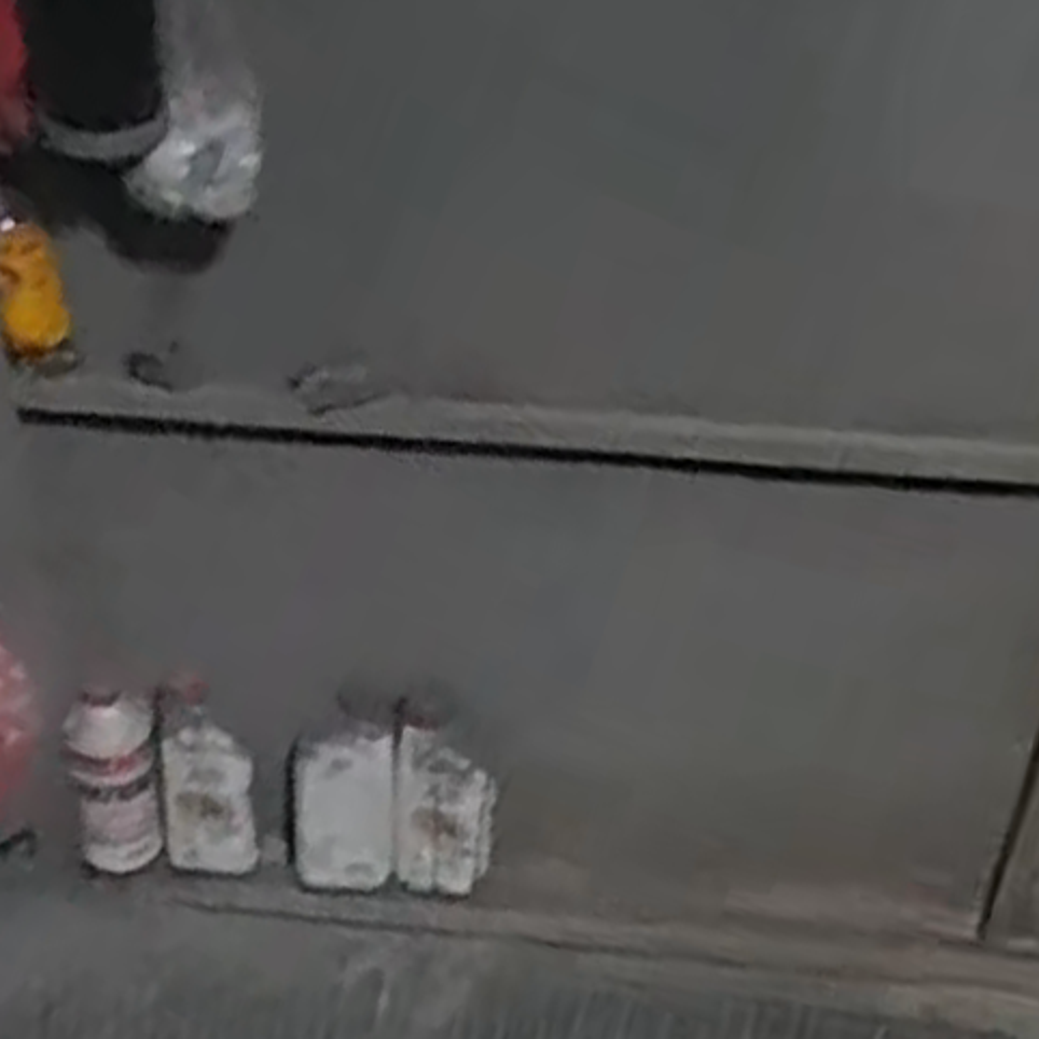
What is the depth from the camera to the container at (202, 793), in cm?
163.1
